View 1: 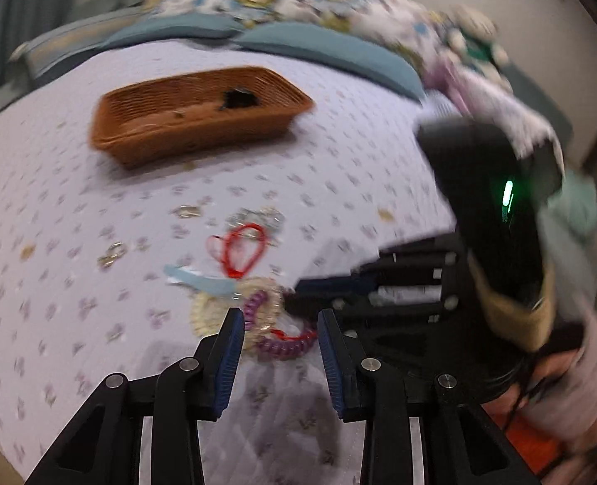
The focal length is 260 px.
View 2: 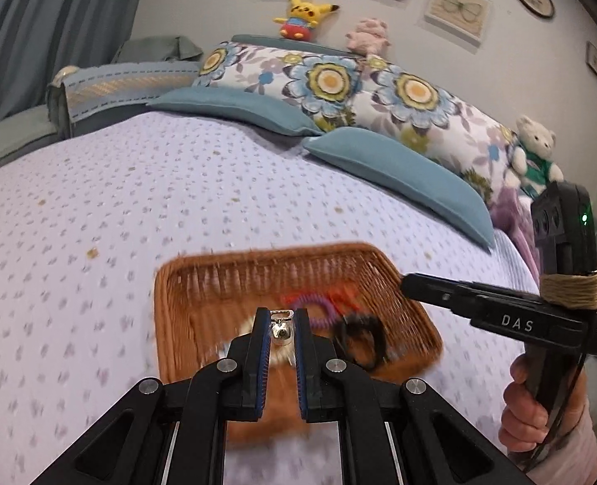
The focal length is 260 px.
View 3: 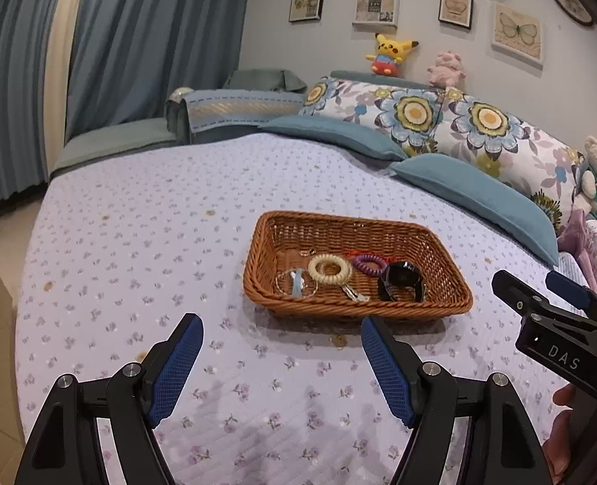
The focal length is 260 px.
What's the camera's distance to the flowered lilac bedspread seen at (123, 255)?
It's roughly 33.4 centimeters from the lens.
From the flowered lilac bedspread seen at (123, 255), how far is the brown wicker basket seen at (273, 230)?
24.5 centimeters
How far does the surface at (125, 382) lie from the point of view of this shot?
Close to 5.9 centimeters.
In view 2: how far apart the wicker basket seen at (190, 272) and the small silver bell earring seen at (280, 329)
The distance is about 17.0 centimeters.
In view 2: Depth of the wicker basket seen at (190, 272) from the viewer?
Around 25.6 centimeters.
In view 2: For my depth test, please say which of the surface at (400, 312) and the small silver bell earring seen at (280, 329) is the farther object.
My answer is the surface at (400, 312).
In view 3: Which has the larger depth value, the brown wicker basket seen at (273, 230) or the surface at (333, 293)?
The brown wicker basket seen at (273, 230) is the farther one.
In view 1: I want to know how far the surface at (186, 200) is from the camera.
It's 24.0 centimeters away.
